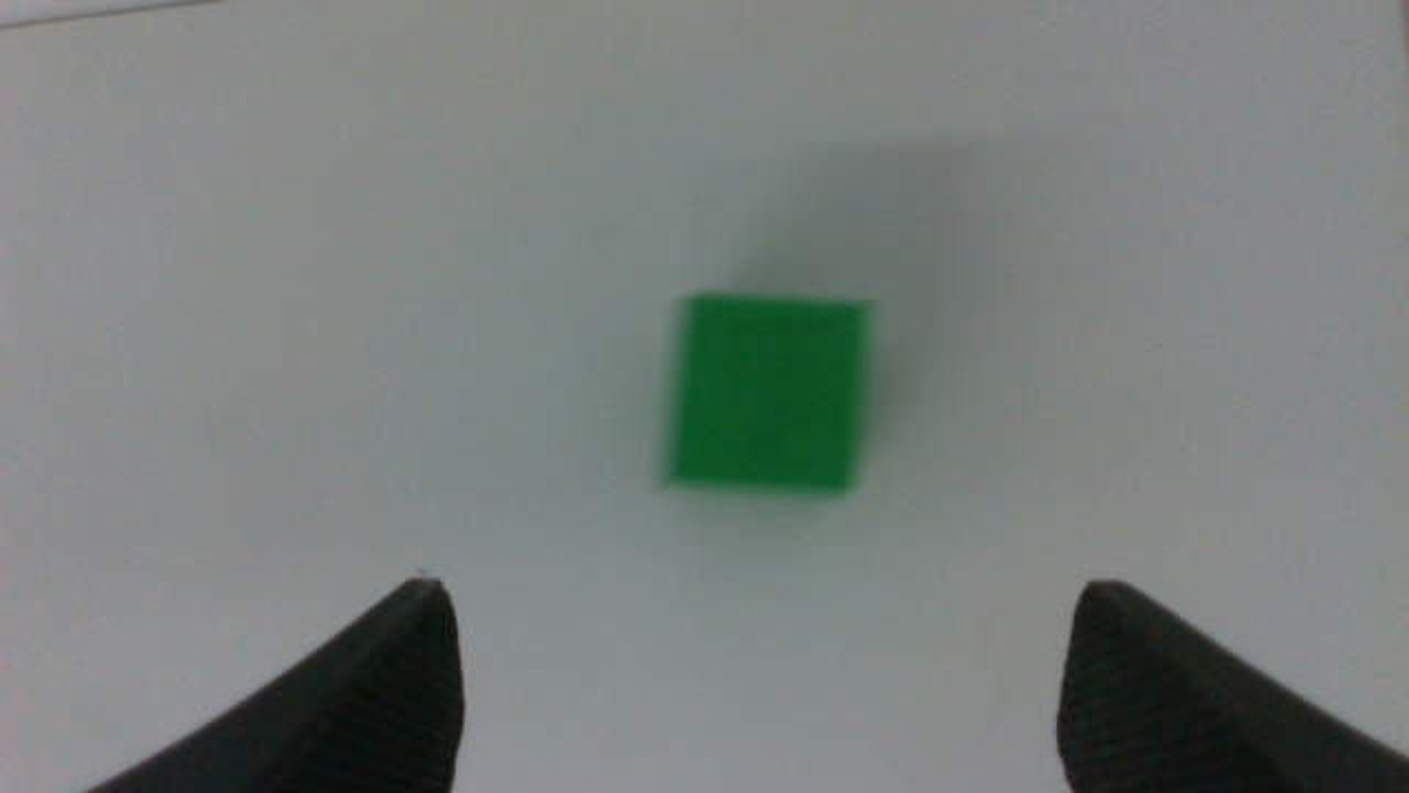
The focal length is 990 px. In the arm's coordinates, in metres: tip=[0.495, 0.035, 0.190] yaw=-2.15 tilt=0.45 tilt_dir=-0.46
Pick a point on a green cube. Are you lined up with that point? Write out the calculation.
Green cube: at (776, 351)
Spot straight below the gripper: (764, 555)
Error right in the image ≈ 0.004 m
Error up in the image ≈ 0.056 m
Image right, in the arm's axes = (cos(yaw), sin(yaw)) = (cos(-2.15), sin(-2.15)) = (-0.547, -0.837)
Image up, in the arm's axes = (-sin(yaw), cos(yaw)) = (0.837, -0.547)
Move = error right × image right + error up × image up = 0.004 × (-0.547, -0.837) + 0.056 × (0.837, -0.547) = (0.045, -0.034) m
New position = tip + move = (0.495, 0.035) + (0.045, -0.034) = (0.540, 0.001) m
Distance to move = √(0.045² + (-0.034)²) = 0.056 m
Lined up (within 0.02 m)? 0.056 ≥ 0.02, so no
